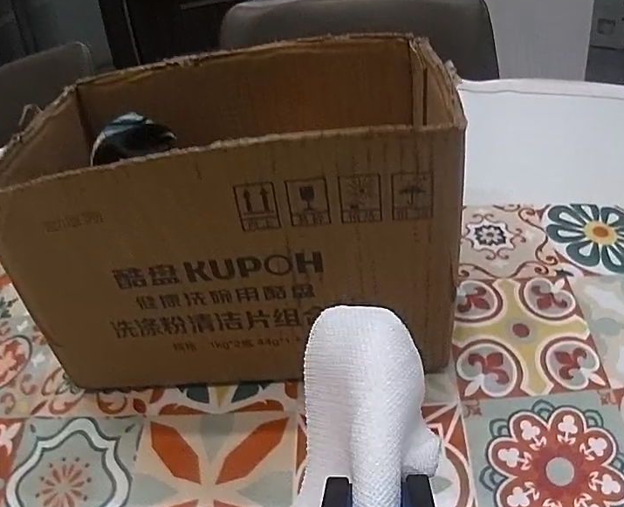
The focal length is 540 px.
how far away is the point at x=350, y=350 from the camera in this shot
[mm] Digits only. 132
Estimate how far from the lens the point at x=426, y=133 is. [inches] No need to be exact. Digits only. 8
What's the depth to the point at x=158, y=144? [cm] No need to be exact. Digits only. 32
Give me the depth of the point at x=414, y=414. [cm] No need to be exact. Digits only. 12
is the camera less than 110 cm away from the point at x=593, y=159 yes
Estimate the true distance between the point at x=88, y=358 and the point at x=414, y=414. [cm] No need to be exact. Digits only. 24
